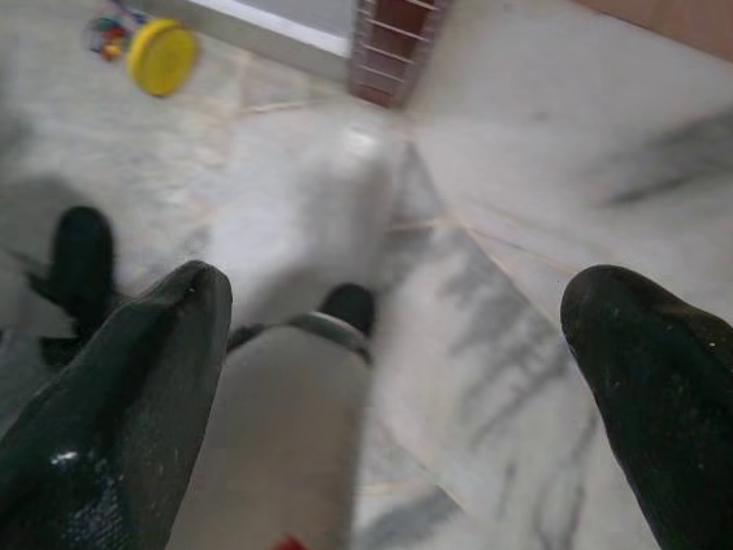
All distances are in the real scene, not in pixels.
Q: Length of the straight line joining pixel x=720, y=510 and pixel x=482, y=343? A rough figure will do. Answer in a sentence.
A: The actual distance between pixel x=720, y=510 and pixel x=482, y=343 is close to 586 mm.
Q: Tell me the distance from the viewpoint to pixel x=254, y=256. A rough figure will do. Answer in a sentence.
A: Seen from the camera, pixel x=254, y=256 lies at a depth of 632 mm.
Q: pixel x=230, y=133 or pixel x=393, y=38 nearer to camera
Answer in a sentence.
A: Between pixel x=393, y=38 and pixel x=230, y=133, the nearer to the camera turns out to be pixel x=393, y=38.
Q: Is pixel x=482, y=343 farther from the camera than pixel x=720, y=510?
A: yes
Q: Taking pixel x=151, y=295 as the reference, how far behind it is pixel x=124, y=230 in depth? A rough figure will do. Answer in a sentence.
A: Taking pixel x=151, y=295 as the reference, pixel x=124, y=230 is farther away by 545 mm.
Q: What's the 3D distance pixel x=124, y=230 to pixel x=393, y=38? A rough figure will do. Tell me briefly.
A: The distance from pixel x=124, y=230 to pixel x=393, y=38 is 393 mm.
